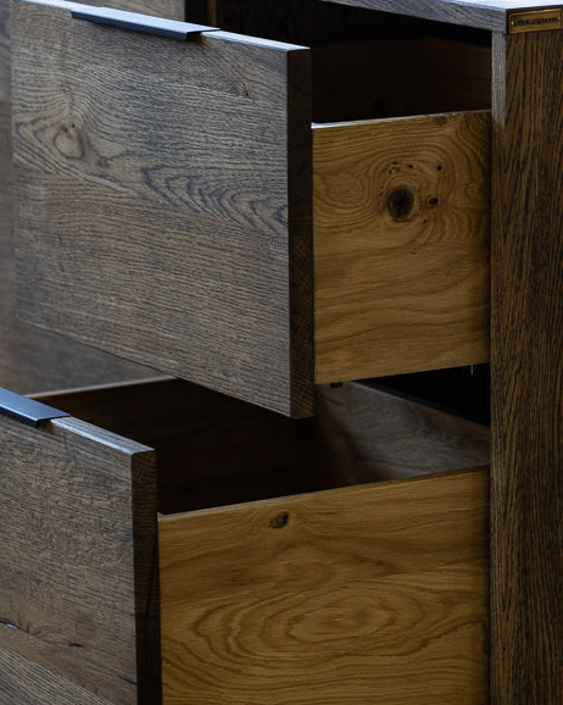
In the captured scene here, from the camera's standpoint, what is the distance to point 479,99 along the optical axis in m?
2.12

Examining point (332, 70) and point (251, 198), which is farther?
point (332, 70)

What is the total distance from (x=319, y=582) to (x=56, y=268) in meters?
0.36

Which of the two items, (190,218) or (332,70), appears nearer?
(190,218)

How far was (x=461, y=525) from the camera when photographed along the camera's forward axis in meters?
1.76

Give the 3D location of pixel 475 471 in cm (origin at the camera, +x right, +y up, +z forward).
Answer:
(14, -9, 176)

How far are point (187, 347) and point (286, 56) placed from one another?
26 centimetres

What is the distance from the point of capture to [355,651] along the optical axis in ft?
5.71

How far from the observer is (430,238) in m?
1.69

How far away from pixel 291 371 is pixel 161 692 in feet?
0.78

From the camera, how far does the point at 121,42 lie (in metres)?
1.80

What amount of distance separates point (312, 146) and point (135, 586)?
0.32 m

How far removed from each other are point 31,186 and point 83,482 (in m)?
0.33

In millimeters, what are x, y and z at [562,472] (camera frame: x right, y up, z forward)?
(202, -87, 1753)

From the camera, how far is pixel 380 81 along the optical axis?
2102 mm

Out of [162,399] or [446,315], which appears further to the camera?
[162,399]

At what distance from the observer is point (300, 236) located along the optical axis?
1636 mm

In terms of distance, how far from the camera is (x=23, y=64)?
1.91 m

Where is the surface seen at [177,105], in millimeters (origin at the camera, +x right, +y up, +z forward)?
(-75, 177, 1741)

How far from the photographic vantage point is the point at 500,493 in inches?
68.3

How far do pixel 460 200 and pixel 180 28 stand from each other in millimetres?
232
